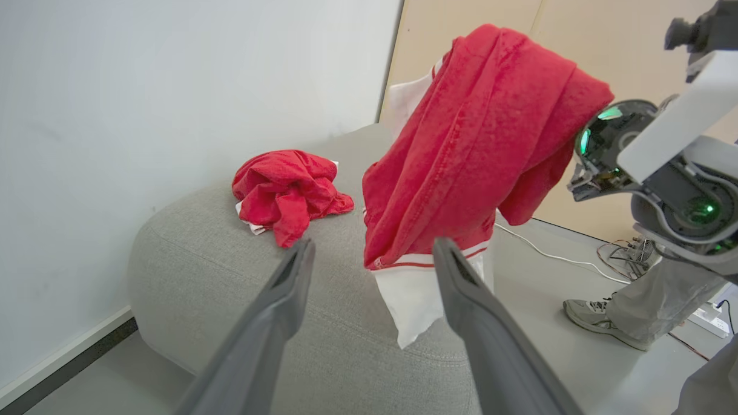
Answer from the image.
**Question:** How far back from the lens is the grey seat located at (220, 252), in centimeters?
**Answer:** Around 40.3cm

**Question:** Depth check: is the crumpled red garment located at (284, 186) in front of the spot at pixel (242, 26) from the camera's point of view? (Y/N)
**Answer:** Y

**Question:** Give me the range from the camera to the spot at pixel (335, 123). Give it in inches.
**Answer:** Around 46.8in

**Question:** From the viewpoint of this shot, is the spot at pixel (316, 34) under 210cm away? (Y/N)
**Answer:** Y

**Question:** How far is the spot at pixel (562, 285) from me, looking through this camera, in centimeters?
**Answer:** Around 114.8cm

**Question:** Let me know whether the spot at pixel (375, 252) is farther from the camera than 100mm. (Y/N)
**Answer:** Y

